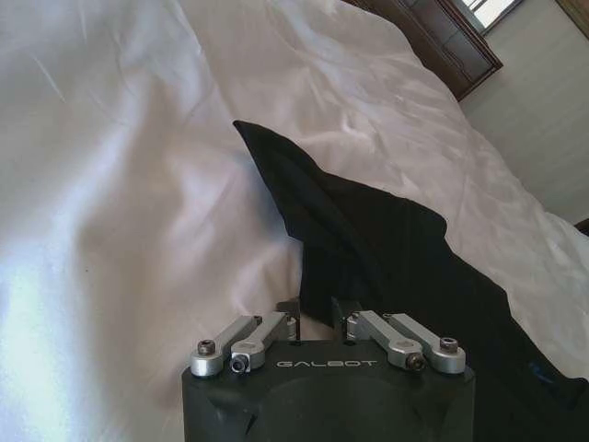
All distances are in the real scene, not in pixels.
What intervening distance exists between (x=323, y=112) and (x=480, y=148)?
900 mm

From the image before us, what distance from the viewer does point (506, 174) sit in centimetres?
110.3

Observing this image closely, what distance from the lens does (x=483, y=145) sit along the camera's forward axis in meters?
1.207

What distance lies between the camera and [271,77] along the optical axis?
1.189 feet

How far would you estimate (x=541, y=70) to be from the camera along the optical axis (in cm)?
281.7

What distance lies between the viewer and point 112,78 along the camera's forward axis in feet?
0.688

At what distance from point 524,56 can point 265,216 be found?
11.220ft

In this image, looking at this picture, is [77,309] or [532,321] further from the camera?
[532,321]

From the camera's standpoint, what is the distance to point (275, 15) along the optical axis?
0.483 meters

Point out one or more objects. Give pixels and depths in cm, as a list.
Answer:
- white sheet (111, 212): 16.3 cm

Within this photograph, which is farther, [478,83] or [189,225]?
[478,83]

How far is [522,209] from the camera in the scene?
37.62 inches

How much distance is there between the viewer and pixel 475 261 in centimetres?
45.5

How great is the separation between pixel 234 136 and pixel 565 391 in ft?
1.531

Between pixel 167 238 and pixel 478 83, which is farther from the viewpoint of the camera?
pixel 478 83

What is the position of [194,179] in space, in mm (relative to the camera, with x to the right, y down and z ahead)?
(-60, -28, 216)

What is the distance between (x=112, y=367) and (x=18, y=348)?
29 millimetres

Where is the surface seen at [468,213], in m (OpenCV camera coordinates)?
(0.265, -0.020, 0.555)
